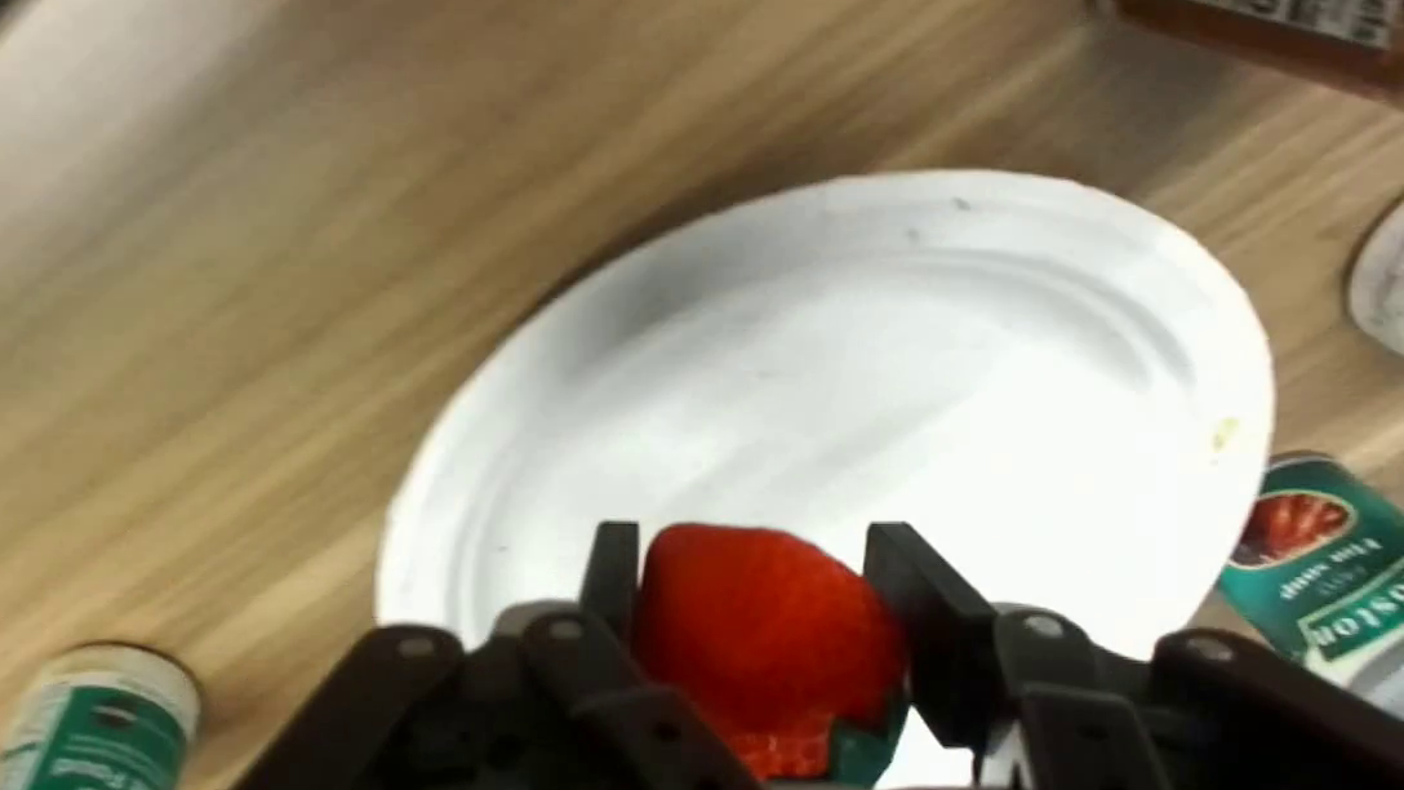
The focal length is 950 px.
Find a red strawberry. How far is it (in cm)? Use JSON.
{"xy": [764, 631], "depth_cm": 14.3}
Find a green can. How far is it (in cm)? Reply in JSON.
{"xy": [1315, 569], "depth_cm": 23.3}
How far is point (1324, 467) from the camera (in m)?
0.254
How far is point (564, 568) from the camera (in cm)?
24.5
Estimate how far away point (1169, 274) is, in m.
0.195
